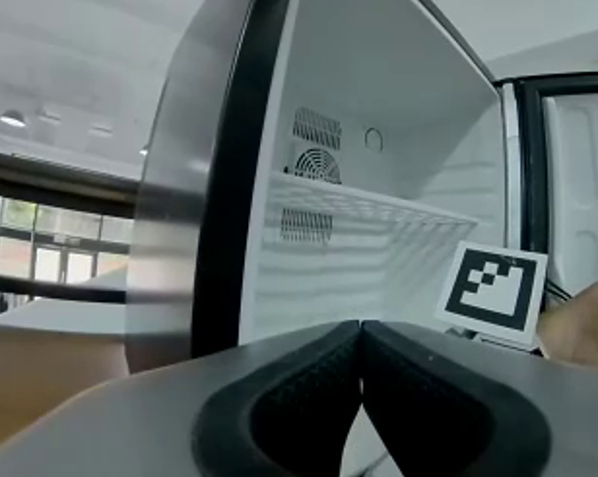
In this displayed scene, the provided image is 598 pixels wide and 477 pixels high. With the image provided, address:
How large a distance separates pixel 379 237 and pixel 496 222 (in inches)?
8.06

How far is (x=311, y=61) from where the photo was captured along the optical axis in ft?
1.144

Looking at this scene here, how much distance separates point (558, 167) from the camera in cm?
35.1

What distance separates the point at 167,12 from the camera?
2.705 metres

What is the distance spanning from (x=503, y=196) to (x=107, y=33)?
3947 mm

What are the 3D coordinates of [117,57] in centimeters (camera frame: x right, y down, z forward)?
(-217.4, -193.7, 279.5)

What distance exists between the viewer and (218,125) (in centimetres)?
14.9

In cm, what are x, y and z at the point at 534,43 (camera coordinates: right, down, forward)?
(161.3, -132.6, 132.8)

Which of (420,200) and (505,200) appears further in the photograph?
(420,200)

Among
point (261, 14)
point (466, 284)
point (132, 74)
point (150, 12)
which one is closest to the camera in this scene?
point (261, 14)

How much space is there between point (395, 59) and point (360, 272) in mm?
347

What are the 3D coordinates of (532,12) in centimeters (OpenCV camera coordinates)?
(165.2, -160.7, 128.8)

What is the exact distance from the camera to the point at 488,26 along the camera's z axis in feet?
5.244

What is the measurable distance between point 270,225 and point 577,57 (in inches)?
98.29

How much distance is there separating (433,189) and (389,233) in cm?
11.8

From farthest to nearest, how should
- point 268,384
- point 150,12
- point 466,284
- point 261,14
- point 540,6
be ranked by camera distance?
point 150,12
point 540,6
point 466,284
point 261,14
point 268,384

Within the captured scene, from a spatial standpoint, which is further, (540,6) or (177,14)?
(177,14)

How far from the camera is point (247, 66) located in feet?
0.495

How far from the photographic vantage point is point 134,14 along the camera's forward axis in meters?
2.546

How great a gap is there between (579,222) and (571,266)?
0.074 meters

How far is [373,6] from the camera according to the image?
0.254 metres

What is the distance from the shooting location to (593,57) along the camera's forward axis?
46.23 inches

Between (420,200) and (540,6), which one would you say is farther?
(540,6)
